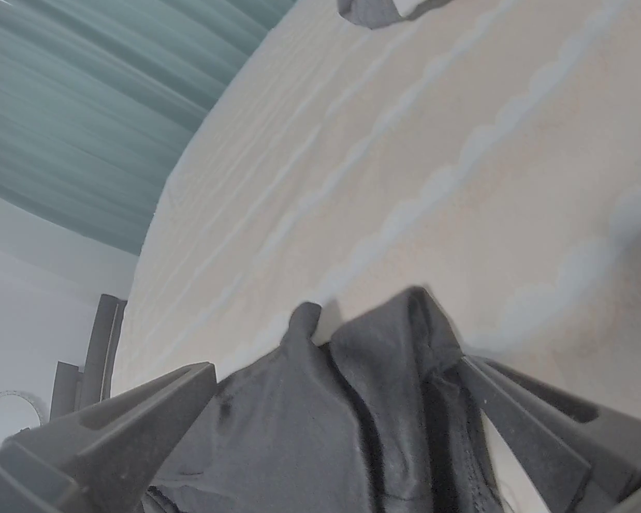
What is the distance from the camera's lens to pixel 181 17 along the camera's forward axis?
912mm

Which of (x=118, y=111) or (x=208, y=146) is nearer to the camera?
(x=208, y=146)

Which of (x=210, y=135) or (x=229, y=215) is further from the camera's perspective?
(x=210, y=135)

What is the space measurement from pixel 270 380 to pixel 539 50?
271 mm

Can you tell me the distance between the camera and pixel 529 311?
0.087 metres

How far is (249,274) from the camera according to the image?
25.5 cm

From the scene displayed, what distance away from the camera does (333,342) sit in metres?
0.147

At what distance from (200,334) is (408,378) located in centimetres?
26.7

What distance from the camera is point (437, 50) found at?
16.0cm

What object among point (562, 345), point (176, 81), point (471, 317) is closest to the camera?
point (562, 345)

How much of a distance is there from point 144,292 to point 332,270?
742 millimetres

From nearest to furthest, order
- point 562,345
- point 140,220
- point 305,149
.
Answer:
point 562,345
point 305,149
point 140,220

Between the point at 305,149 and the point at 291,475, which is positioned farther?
the point at 305,149

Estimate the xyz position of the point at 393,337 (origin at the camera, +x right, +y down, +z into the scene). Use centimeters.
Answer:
(3.4, 3.8, 12.1)

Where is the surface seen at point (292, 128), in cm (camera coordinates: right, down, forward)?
(-3.5, -15.3, 29.8)

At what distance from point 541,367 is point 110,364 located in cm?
253.0

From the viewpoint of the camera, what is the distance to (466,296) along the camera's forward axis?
0.109 meters

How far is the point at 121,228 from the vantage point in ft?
6.500

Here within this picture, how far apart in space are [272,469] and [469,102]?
10.23 inches

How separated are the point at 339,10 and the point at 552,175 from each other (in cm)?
35.5

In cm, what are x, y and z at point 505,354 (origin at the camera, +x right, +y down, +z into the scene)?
(7.2, 4.0, 9.0)

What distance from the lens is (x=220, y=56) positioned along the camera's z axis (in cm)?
111.9

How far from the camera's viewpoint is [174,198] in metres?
0.843
